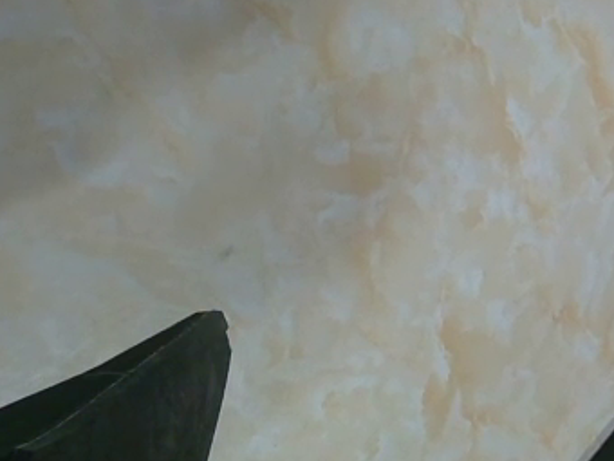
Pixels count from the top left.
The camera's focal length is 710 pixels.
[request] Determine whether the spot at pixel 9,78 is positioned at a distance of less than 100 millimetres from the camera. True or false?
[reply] false
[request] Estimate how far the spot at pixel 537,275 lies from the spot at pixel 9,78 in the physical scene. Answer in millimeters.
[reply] 195 millimetres
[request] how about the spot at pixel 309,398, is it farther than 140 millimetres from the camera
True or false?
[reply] true
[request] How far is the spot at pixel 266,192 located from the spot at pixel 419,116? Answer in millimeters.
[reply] 59 millimetres
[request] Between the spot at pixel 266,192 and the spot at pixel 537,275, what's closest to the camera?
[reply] the spot at pixel 266,192
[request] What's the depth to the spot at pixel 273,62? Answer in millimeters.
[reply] 206 millimetres
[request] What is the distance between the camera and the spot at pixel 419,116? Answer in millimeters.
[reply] 232 millimetres
